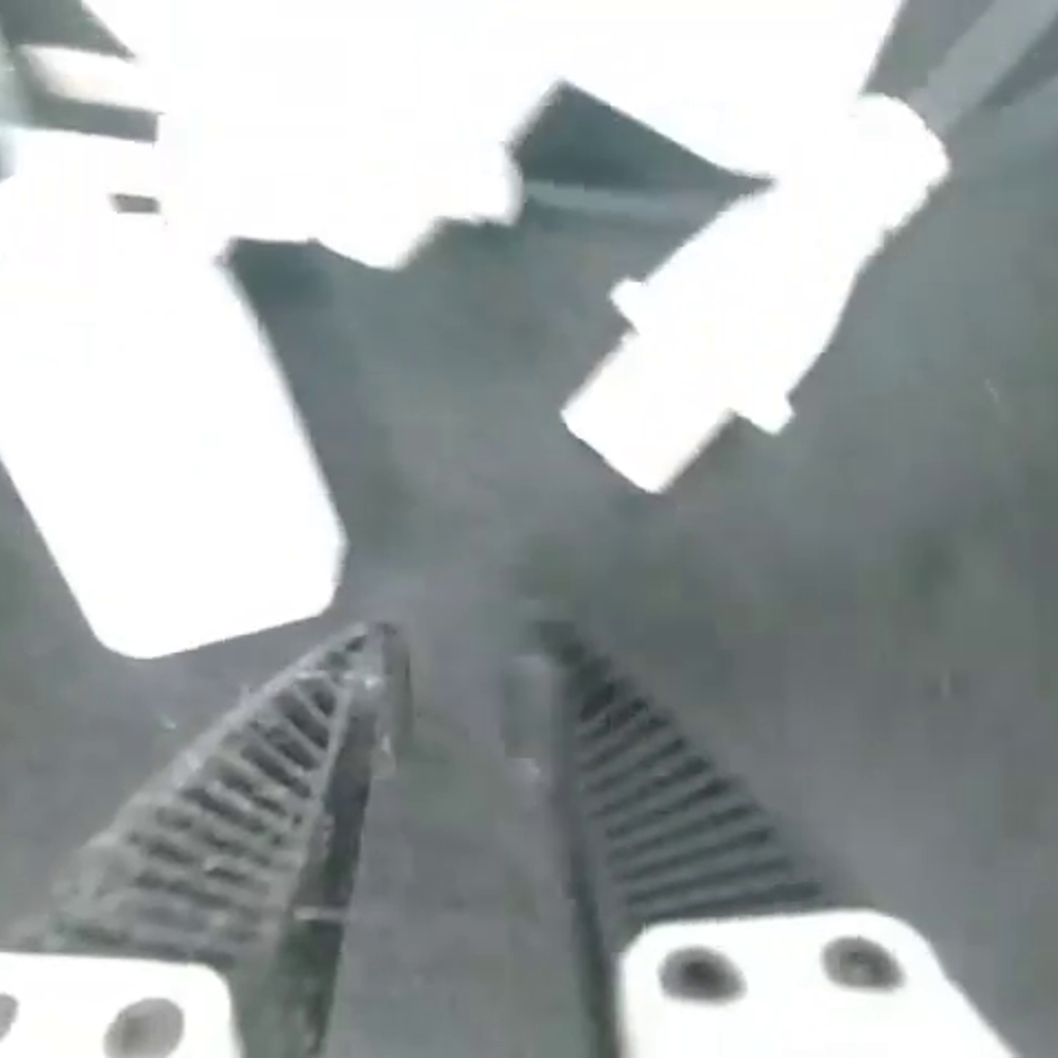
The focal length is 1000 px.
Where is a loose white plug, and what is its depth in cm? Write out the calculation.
Pixel: (750, 298)
Endpoints: (586, 444), (946, 167)
Size in the image = √((946 − 586)² + (444 − 167)²) = 454 px
True size ≈ 5.7 cm
Depth = focal length × true size / size in the image = 1000 × 5.7 / 454 = 12.6 cm
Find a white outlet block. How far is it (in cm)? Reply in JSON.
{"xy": [142, 474], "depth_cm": 12.6}
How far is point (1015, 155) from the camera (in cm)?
12.9
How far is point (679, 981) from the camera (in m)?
0.08
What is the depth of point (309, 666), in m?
0.12
